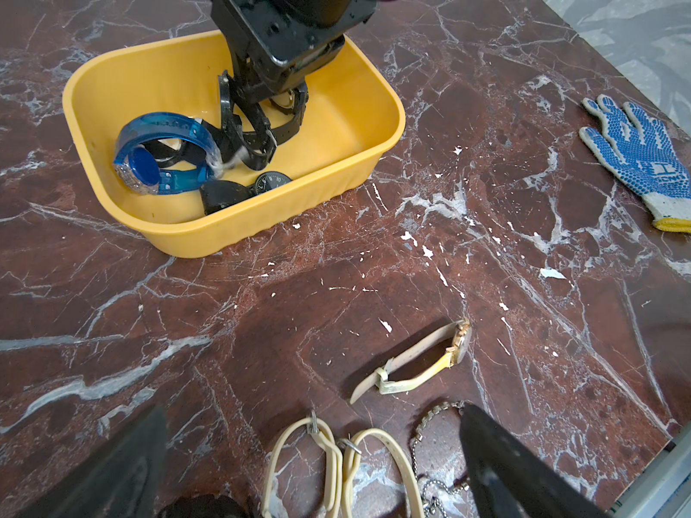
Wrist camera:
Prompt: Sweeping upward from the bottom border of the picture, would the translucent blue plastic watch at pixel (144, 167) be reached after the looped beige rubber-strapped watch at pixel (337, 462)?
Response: yes

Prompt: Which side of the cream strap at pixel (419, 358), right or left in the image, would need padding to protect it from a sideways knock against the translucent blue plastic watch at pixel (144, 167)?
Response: left

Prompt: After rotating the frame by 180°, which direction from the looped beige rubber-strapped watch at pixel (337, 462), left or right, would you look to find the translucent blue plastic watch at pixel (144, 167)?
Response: right

